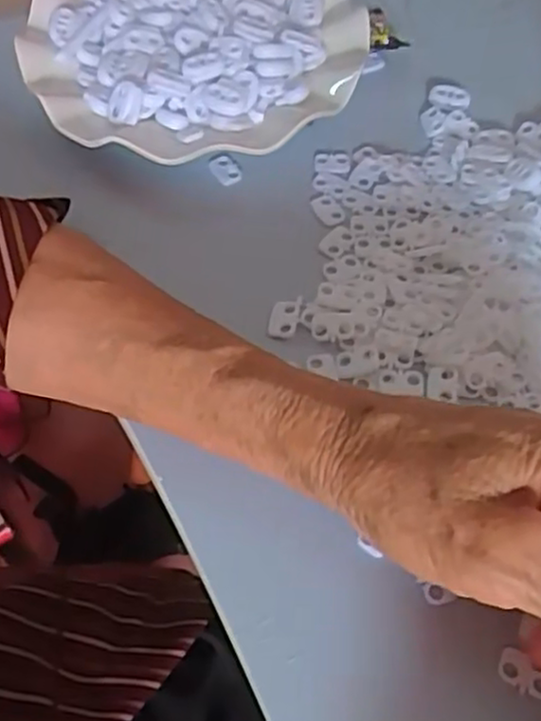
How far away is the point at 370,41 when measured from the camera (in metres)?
0.389

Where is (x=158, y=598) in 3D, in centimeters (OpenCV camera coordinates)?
(-6.9, 14.7, 45.2)

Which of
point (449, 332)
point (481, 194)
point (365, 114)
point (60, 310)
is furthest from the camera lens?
point (365, 114)

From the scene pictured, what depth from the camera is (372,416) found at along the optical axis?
21.3 centimetres

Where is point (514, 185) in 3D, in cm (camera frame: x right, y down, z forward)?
(11.6, -8.3, 33.5)

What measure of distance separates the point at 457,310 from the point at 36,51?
0.258m

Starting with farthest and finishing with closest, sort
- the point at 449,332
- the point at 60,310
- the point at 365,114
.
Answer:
the point at 365,114 → the point at 449,332 → the point at 60,310

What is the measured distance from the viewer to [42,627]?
1.312 feet

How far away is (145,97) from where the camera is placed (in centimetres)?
34.9

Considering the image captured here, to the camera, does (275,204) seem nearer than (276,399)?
No

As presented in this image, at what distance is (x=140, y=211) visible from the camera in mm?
355

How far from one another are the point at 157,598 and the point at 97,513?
59.9cm

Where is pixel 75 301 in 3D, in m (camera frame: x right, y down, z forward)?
(-0.071, -0.021, 0.261)

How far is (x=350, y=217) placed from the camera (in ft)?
1.119

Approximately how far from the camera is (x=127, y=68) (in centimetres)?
36.5

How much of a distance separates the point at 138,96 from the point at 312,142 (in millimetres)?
89

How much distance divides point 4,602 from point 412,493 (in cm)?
29.1

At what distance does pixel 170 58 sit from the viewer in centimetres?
36.8

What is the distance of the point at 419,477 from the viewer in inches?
7.69

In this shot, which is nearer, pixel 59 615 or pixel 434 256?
pixel 434 256

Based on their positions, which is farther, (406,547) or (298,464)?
(298,464)

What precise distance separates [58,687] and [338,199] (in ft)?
0.945

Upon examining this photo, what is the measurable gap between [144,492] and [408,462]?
2.797 ft
